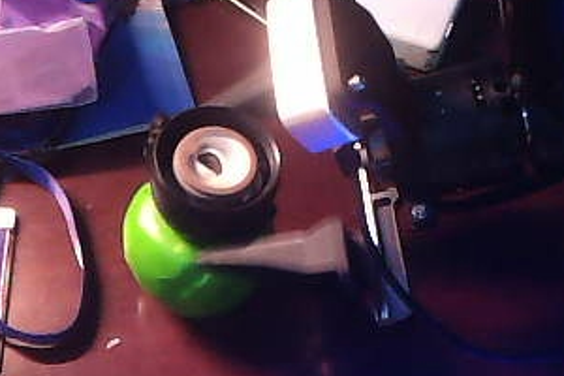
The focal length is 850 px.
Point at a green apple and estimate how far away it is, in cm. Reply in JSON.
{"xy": [172, 264], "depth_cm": 42.7}
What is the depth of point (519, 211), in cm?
51.6
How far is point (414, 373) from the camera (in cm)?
45.8
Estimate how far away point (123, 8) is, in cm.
60.9
